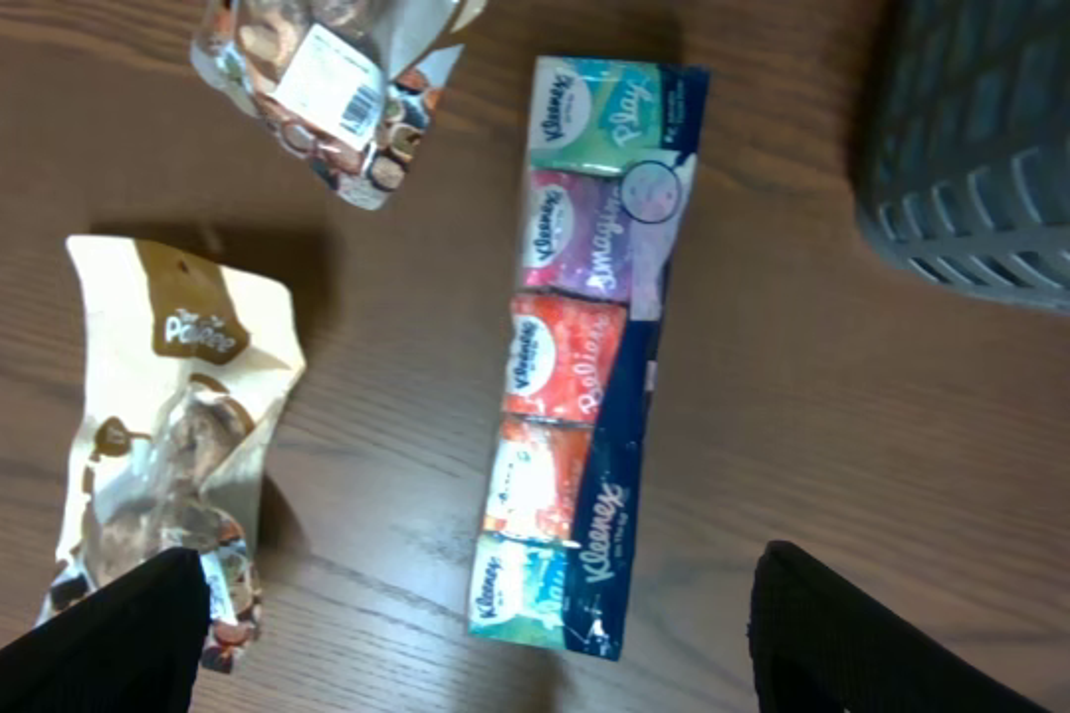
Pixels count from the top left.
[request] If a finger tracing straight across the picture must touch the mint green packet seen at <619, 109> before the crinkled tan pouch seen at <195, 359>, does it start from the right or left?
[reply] right
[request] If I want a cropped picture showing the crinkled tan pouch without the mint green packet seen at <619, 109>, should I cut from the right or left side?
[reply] right
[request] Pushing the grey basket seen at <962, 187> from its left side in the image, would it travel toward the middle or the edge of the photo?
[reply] the edge
